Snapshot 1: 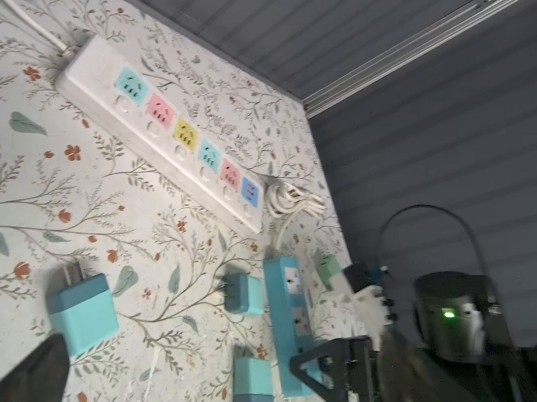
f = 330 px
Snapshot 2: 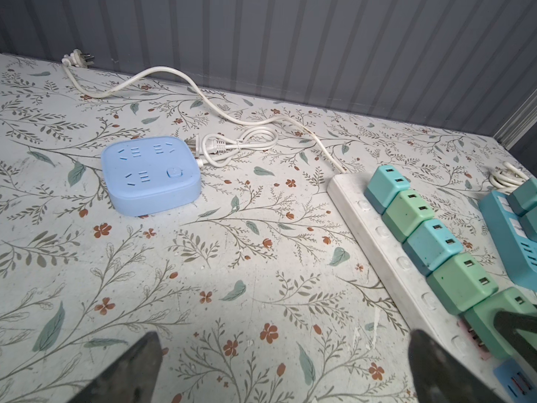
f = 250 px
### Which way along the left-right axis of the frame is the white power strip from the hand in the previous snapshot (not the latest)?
left

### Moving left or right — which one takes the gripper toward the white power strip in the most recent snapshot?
right

